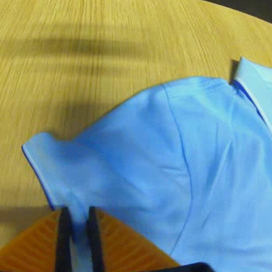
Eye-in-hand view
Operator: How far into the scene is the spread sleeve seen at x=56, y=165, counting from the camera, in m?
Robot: 0.147m, roughly.
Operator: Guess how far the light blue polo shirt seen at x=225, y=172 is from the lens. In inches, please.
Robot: Looks like 6.9in.
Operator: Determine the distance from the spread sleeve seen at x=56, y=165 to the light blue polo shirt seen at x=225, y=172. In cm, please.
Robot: I'd say 13.3cm.
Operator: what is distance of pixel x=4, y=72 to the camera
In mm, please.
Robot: It's about 171mm away.
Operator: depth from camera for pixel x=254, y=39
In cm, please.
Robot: Estimated at 26.1cm.
